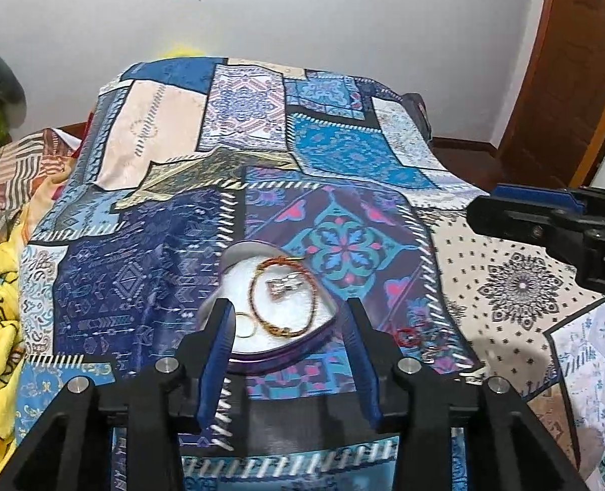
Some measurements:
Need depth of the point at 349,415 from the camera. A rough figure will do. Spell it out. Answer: Nineteen centimetres
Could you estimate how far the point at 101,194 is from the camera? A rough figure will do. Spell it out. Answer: Thirty-six centimetres
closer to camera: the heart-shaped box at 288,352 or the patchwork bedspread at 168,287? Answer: The heart-shaped box
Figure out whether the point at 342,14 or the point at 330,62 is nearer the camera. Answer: The point at 342,14
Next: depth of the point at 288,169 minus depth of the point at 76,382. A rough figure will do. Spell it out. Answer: Thirty-one centimetres
